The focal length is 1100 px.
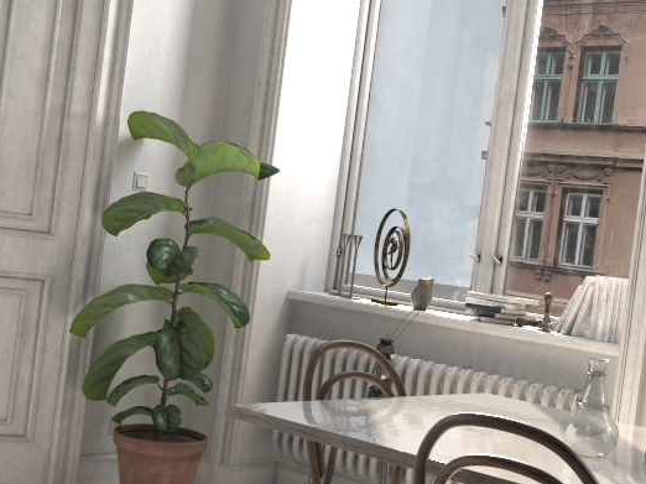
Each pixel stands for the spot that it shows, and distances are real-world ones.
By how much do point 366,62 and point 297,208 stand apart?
79 centimetres

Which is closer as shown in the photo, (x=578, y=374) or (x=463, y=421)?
(x=463, y=421)

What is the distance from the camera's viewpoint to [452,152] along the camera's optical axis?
16.1 feet

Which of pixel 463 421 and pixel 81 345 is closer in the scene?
pixel 463 421

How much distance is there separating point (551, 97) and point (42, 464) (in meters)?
2.63

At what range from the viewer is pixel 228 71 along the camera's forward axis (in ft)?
16.9

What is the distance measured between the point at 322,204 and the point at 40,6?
5.05 ft

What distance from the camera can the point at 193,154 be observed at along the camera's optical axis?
449 cm

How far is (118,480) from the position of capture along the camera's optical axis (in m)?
4.88

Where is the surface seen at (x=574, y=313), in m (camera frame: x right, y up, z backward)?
(0.97, -0.28, -4.17)

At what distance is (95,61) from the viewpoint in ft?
15.2

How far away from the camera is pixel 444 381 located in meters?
4.32

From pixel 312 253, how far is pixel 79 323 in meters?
1.22

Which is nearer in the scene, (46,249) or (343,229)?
(46,249)

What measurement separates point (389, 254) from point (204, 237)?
0.87 m

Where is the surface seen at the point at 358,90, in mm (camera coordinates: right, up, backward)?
(170, 722, -5264)

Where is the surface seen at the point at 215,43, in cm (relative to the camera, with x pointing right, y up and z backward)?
(-49, 91, -511)

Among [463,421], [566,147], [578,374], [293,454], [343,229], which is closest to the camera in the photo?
[463,421]

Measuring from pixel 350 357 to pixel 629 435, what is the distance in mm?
1917

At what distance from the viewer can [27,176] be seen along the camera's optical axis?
4.57 m

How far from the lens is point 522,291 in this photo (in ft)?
15.1

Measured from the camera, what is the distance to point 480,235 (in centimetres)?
474

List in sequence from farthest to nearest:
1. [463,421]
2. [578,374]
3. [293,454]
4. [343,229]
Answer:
[343,229] > [293,454] > [578,374] > [463,421]
